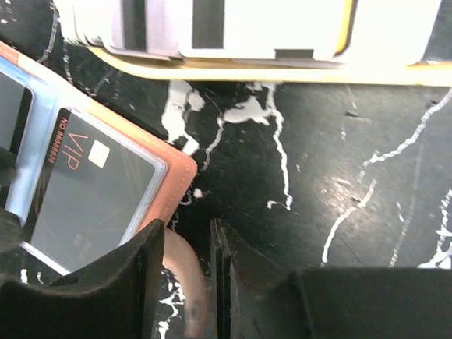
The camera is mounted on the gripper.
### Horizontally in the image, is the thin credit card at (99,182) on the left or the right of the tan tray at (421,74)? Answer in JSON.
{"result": "left"}

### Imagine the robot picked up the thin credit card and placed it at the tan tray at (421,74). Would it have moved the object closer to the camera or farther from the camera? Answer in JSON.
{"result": "closer"}

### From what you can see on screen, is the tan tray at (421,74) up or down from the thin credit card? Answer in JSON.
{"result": "up"}

